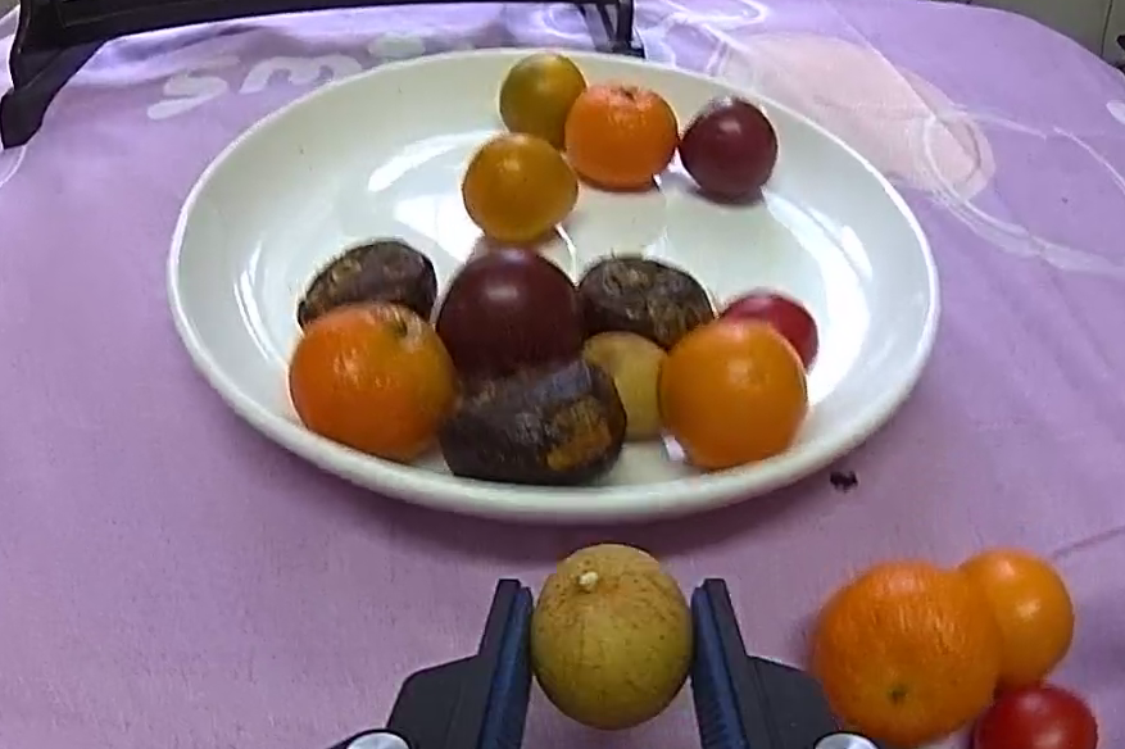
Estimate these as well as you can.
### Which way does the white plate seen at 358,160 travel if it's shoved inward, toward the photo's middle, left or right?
Right.

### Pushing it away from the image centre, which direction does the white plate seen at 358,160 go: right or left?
Left.

